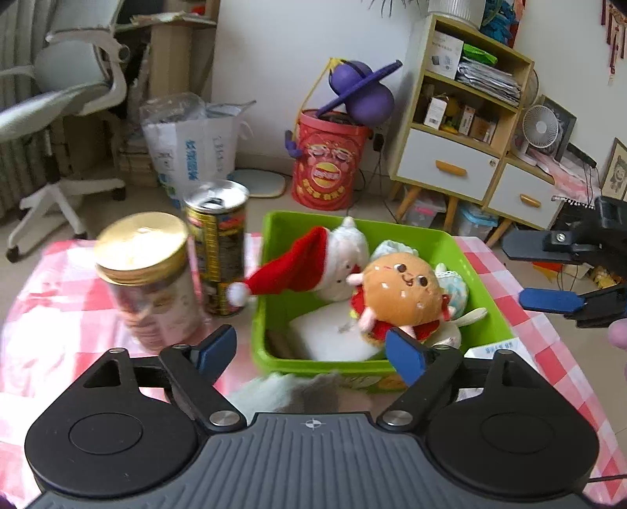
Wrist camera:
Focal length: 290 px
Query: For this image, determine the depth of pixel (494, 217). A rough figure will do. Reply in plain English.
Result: The range from the camera to pixel (494, 217) is 104cm.
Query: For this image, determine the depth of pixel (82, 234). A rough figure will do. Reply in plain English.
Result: The range from the camera to pixel (82, 234) is 72cm.
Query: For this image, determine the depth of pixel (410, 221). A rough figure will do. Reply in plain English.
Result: The range from the camera to pixel (410, 221) is 110cm.
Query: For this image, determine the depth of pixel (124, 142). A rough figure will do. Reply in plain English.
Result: The range from the camera to pixel (124, 142) is 95cm.
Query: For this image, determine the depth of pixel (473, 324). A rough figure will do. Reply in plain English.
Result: The range from the camera to pixel (473, 324) is 30cm.
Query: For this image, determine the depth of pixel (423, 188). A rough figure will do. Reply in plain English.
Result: The range from the camera to pixel (423, 188) is 107cm.
